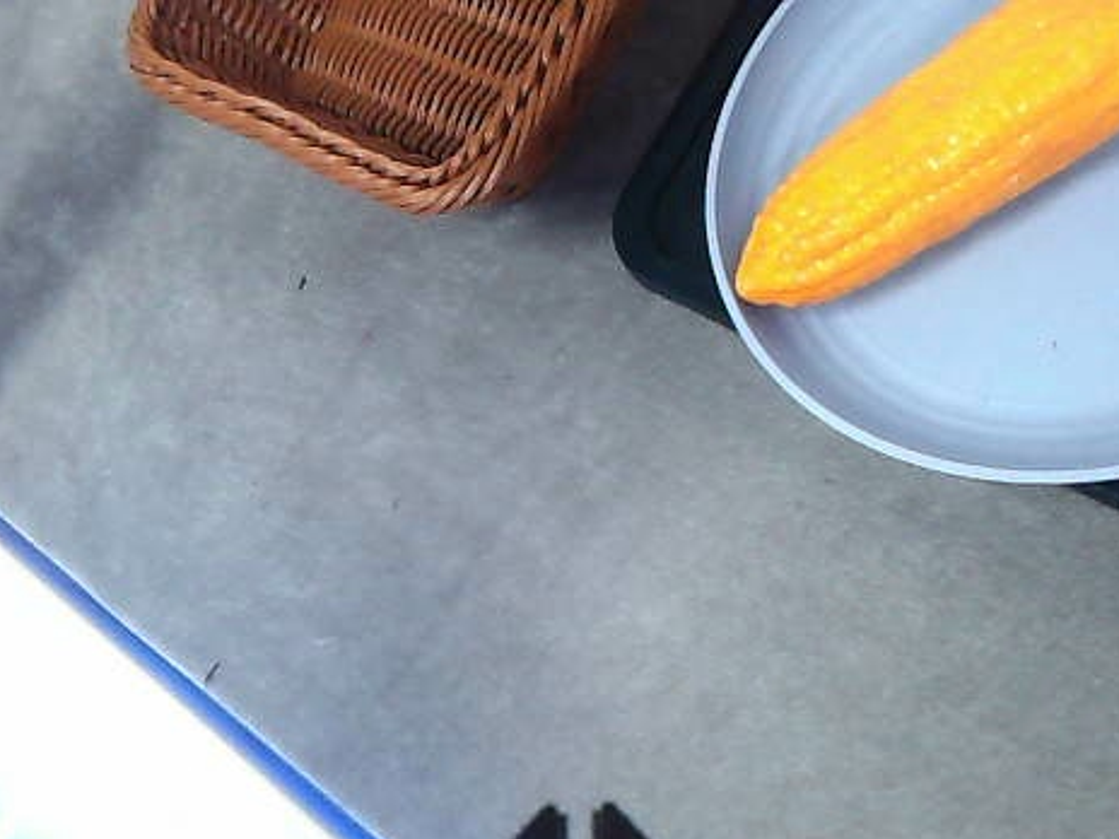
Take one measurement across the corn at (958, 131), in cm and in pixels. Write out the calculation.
Actual size ≈ 4.3 cm
Edge pixels: (918, 70), (1005, 201)
Size in the image = √((1005 − 918)² + (201 − 70)²) = 157 px
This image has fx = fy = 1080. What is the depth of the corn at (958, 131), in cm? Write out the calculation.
Depth = focal length × actual size / size in the image = 1080 × 4.3 / 157 = 29.6 cm
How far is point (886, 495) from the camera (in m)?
0.327
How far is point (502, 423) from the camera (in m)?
0.387
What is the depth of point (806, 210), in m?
0.307
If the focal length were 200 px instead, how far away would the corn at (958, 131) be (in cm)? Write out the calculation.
Depth = focal length × actual size / size in the image = 200 × 4.3 / 157 = 5.5 cm
